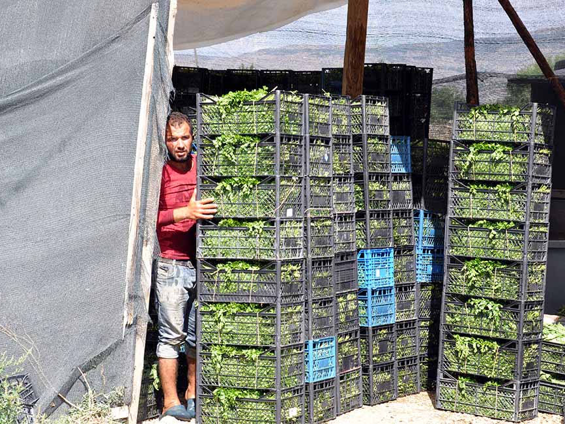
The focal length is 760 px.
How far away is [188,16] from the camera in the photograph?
11270mm

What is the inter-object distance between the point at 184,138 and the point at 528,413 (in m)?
3.49

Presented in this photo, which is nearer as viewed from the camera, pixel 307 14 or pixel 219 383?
pixel 219 383

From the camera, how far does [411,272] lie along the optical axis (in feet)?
21.8

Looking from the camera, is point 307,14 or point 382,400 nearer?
point 382,400

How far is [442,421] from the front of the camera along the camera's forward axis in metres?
6.07

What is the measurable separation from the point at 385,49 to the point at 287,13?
6.42ft

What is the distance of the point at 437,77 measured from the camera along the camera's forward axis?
12.2 m

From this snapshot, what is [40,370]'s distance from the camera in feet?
16.7

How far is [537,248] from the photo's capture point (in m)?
6.07

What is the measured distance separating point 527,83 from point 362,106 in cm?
619

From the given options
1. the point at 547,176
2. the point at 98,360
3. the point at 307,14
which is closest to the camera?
the point at 98,360

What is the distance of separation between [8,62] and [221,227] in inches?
73.8

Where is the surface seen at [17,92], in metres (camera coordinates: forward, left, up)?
(5.28, 1.83, 0.82)

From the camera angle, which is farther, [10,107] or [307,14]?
[307,14]

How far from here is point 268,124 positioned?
536cm

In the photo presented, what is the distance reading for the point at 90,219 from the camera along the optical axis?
5204mm

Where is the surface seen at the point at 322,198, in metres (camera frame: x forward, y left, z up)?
(5.79, -0.30, 0.10)

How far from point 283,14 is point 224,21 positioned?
91cm

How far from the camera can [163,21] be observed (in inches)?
215

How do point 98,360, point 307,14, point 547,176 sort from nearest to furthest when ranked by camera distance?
point 98,360
point 547,176
point 307,14

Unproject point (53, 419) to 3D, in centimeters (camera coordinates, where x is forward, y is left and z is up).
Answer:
(506, 152, -137)

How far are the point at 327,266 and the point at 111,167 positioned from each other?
71.7 inches
